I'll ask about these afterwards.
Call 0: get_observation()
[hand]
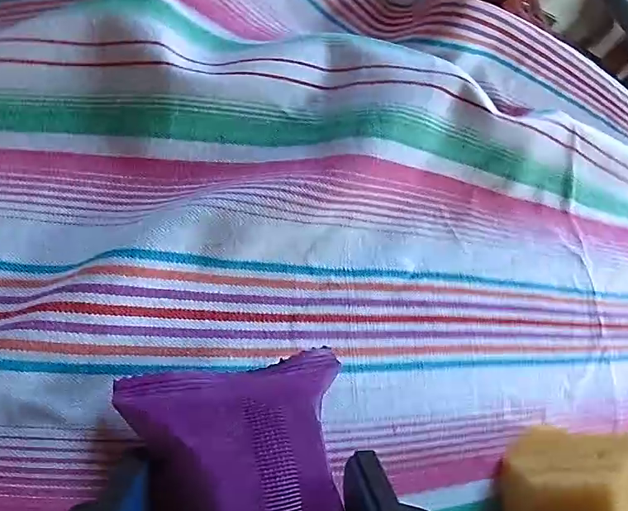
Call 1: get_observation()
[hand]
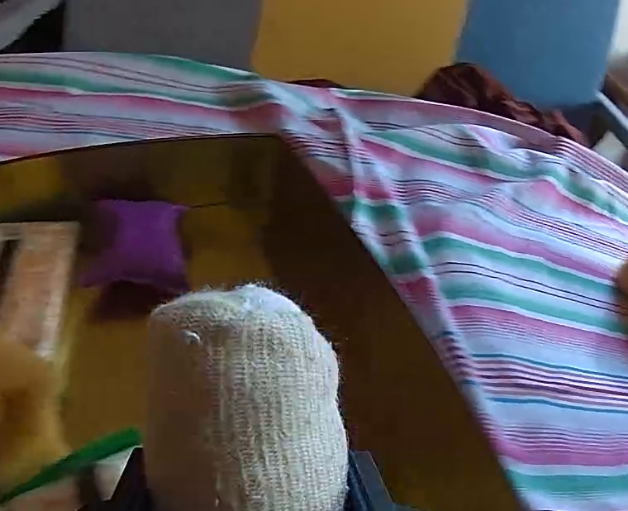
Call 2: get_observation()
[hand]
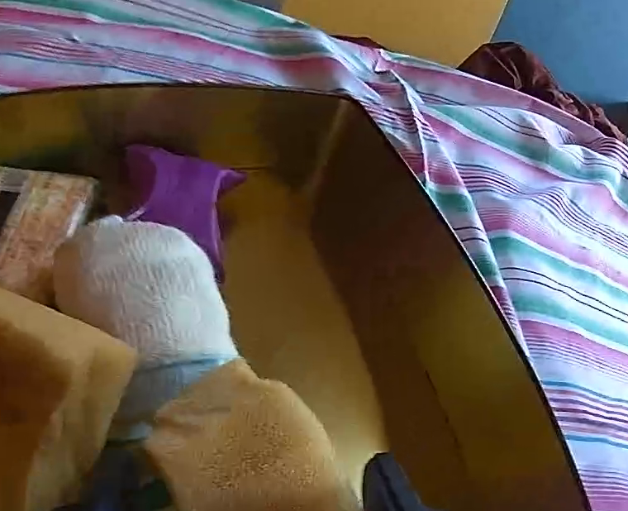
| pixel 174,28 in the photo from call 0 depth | 15.4 cm. |
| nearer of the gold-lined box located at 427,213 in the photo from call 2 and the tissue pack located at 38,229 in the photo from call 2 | The tissue pack. |
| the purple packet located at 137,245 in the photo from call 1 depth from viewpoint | 24.6 cm. |
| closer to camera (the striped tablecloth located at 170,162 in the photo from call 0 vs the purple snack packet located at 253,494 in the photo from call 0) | The purple snack packet. |
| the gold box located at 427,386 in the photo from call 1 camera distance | 20.7 cm. |
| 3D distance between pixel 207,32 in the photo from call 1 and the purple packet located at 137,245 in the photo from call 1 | 76.3 cm. |
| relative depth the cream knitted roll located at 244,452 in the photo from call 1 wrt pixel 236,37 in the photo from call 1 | -80.1 cm. |
